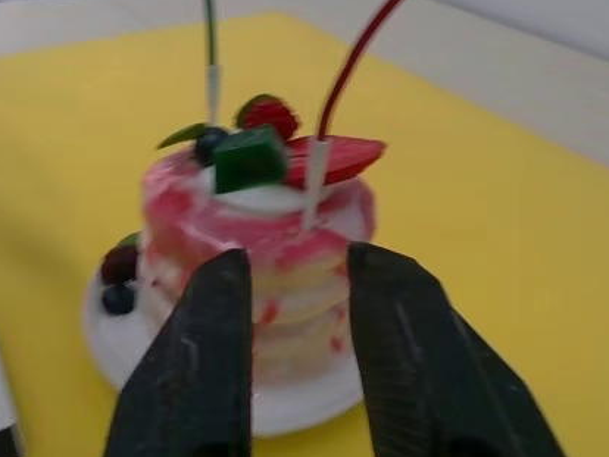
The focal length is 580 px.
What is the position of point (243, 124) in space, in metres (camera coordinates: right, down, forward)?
(-0.021, -0.036, 0.196)

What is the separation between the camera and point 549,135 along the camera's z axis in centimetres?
44.2

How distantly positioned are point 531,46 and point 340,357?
0.54 meters

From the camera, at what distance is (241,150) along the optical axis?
173 mm

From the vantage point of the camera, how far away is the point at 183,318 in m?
0.08

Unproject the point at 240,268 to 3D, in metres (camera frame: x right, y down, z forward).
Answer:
(-0.010, 0.006, 0.089)

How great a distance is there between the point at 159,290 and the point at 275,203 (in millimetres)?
50

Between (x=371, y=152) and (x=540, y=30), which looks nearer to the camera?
(x=371, y=152)

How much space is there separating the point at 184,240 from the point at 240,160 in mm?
29

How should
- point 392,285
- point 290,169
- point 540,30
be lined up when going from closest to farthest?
point 392,285 < point 290,169 < point 540,30

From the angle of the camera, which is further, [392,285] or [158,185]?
[158,185]

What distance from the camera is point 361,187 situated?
192mm

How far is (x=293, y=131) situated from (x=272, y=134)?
0.02 metres

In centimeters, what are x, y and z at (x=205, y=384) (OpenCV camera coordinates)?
(-1.1, 1.8, 6.6)

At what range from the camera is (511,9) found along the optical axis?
26.84 inches

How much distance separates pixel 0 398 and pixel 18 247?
0.305 ft

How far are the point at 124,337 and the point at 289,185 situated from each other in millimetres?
81

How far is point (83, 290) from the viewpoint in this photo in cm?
23.8

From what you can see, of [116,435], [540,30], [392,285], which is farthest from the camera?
[540,30]

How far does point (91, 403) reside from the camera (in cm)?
19.5

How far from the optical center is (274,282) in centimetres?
17.3

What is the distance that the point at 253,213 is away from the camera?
6.67 inches
